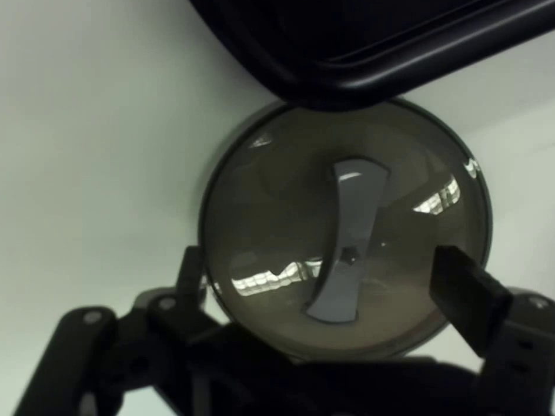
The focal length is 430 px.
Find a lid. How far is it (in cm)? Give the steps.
Pixel: (280, 216)
Opposite edges: (198, 239), (491, 223)
Size in pixels = √((491 - 198)² + (239 - 223)²) = 293 px
Real size ≈ 11.5 cm
Depth = focal length · real size / size in pixels = 430 · 11.5 / 293 = 16.9 cm
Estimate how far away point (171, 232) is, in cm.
17.6
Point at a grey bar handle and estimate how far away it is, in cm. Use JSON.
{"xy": [352, 227], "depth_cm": 16.4}
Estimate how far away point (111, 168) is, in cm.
17.0
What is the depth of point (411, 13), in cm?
14.5
